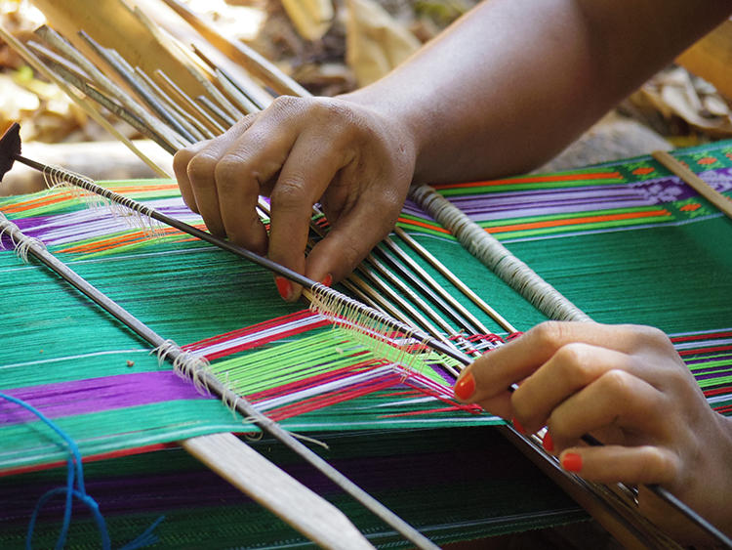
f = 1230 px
**Question:** Roughly how much farther back than the thin wooden rod at (248, 256) is the wooden stick at (107, 84)? Use millimeters. Spell it out.
**Answer:** Ninety-nine millimetres.

**Question:** Roughly how much farther back than the spot at (310, 378) is the spot at (532, 197)? Use millimeters. Spell it out.
**Answer:** One hundred eighty-eight millimetres.

**Question:** How far are the wooden stick at (107, 84) and the thin wooden rod at (248, 256) from each other? Use millimeters. Spell it out.
**Answer:** One hundred sixty millimetres.

**Question:** For this image, determine the depth of the spot at (1, 354). Use millimeters. Spell it out.
**Answer:** Five hundred fifteen millimetres.

